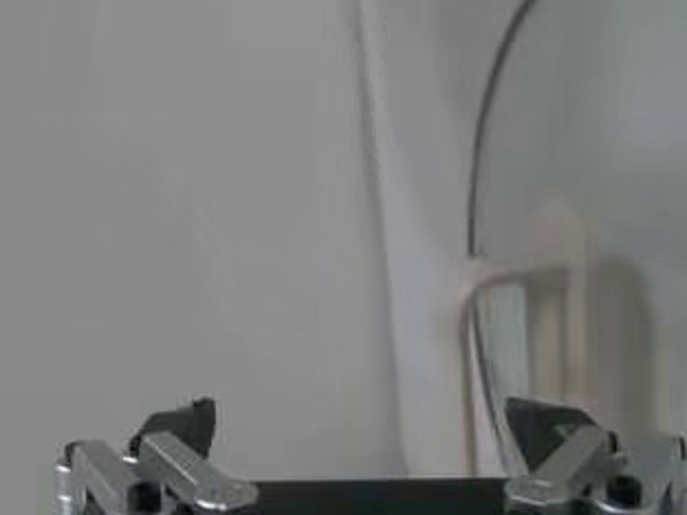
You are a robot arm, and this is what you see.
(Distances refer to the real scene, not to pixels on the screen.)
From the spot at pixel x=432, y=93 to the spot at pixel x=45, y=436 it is 0.409 metres.
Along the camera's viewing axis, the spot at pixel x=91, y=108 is 0.548 metres out.
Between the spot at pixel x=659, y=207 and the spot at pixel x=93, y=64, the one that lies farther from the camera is the spot at pixel x=93, y=64.
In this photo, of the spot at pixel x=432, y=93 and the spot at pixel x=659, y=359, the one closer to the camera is the spot at pixel x=659, y=359.
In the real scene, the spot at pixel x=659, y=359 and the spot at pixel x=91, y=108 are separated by 0.450 metres, point to point.
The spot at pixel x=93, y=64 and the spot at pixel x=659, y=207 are 0.444 metres apart.
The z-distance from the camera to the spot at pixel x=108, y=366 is 0.580 metres.
